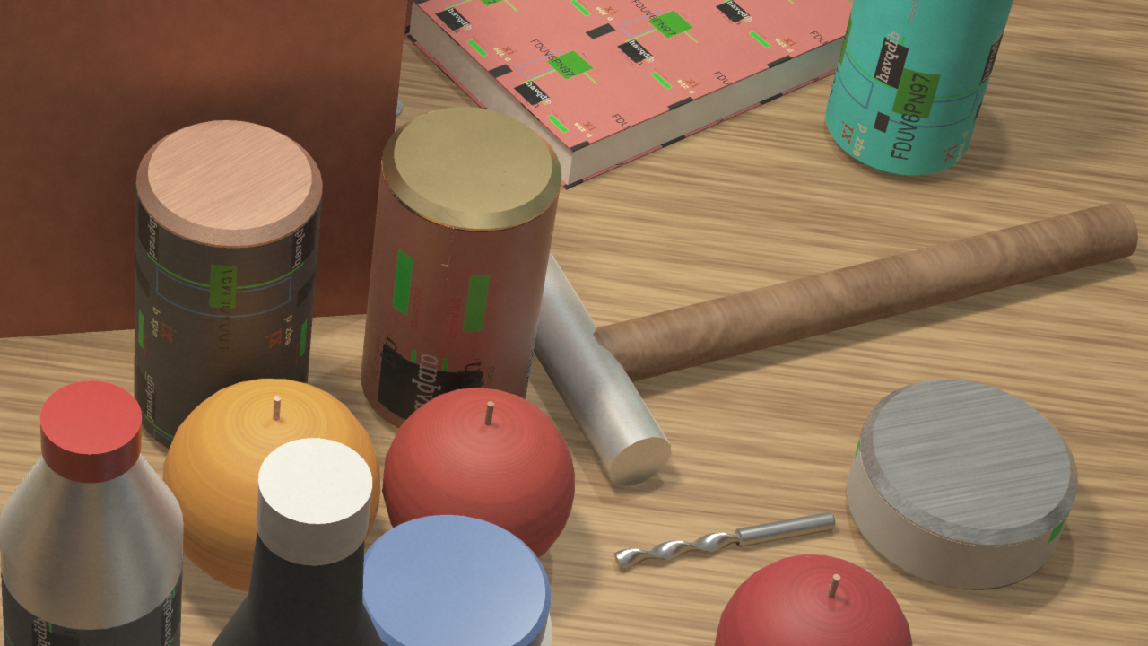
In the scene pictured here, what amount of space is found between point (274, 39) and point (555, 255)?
197 mm

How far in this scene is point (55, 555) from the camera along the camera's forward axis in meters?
0.79

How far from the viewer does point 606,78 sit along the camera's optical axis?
1.15m

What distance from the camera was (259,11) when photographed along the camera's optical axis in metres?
0.93

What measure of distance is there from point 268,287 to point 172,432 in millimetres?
86

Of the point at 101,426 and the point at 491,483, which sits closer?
the point at 101,426

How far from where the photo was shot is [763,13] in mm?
1194

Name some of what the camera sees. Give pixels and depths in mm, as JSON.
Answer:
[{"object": "bottle", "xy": [91, 532], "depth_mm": 787}]

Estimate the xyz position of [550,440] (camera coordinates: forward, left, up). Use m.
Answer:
(0.941, 0.009, -0.043)

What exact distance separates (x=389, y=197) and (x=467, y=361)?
7.4cm

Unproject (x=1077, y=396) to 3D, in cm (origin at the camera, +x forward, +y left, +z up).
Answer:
(107.5, -20.8, -3.0)

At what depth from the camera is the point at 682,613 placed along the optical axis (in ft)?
3.17

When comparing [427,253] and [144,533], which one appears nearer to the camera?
[144,533]

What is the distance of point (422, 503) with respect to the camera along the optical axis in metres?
0.93

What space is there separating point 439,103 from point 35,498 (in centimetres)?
40.8

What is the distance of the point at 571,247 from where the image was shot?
43.32 inches

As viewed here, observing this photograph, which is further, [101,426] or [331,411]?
[331,411]

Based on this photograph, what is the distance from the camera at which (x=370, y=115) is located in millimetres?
981
